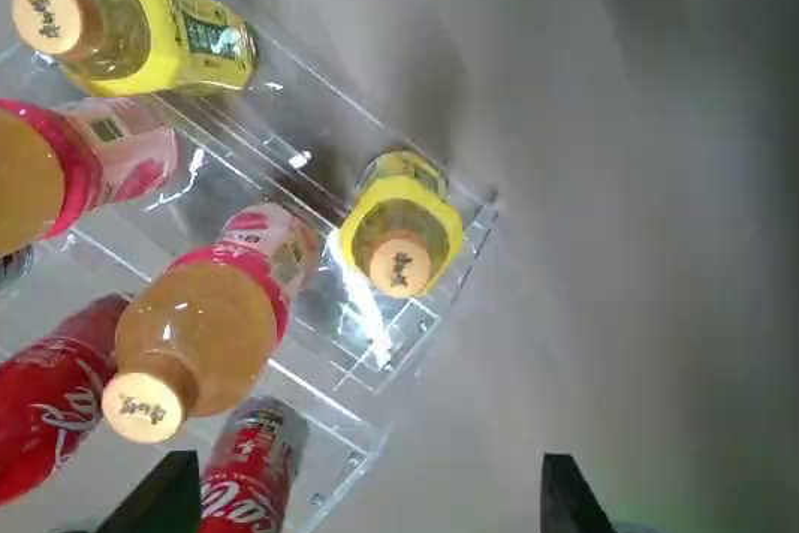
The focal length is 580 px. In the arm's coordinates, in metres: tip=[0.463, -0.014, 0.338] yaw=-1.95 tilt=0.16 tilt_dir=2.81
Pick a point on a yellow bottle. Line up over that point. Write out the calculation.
Yellow bottle: pixel (398, 228)
Where the gripper would land: (398, 218)
Error right in the picture ≈ 0.003 m
Error up in the picture ≈ 0.035 m
Picture right, in the arm's axes = (cos(yaw), sin(yaw)) = (cos(-1.95), sin(-1.95)) = (-0.370, -0.929)
Picture up, in the arm's axes = (-sin(yaw), cos(yaw)) = (0.929, -0.370)
Move = error right × picture right + error up × picture up = 0.003 × (-0.370, -0.929) + 0.035 × (0.929, -0.370) = (0.031, -0.016) m
Goal = tip + move = (0.463, -0.014) + (0.031, -0.016) = (0.494, -0.030) m
Length of the move = √(0.031² + (-0.016)²) = 0.035 m
Lined up to begin with (within 0.02 m)? 0.035 ≥ 0.02, so no
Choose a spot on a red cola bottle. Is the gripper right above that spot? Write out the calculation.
Red cola bottle: pixel (240, 499)
Where the gripper would land: (398, 218)
Error right in the picture ≈ -0.072 m
Error up in the picture ≈ -0.088 m
Picture right, in the arm's axes = (cos(yaw), sin(yaw)) = (cos(-1.95), sin(-1.95)) = (-0.370, -0.929)
Picture up, in the arm's axes = (-sin(yaw), cos(yaw)) = (0.929, -0.370)
Move = error right × picture right + error up × picture up = -0.072 × (-0.370, -0.929) + (-0.088) × (0.929, -0.370) = (-0.055, 0.099) m
Goal = tip + move = (0.463, -0.014) + (-0.055, 0.099) = (0.408, 0.085) m
Length of the move = √((-0.055)² + 0.099²) = 0.113 m
Lined up (within 0.02 m)? 0.113 ≥ 0.02, so no
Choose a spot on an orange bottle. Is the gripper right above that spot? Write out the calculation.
Orange bottle: pixel (202, 339)
Where the gripper would land: (398, 218)
Error right in the picture ≈ -0.075 m
Error up in the picture ≈ 0.001 m
Picture right, in the arm's axes = (cos(yaw), sin(yaw)) = (cos(-1.95), sin(-1.95)) = (-0.370, -0.929)
Picture up, in the arm's axes = (-sin(yaw), cos(yaw)) = (0.929, -0.370)
Move = error right × picture right + error up × picture up = -0.075 × (-0.370, -0.929) + 0.001 × (0.929, -0.370) = (0.029, 0.069) m
Goal = tip + move = (0.463, -0.014) + (0.029, 0.069) = (0.492, 0.055) m
Length of the move = √(0.029² + 0.069²) = 0.075 m
Lined up (within 0.02 m)? 0.075 ≥ 0.02, so no
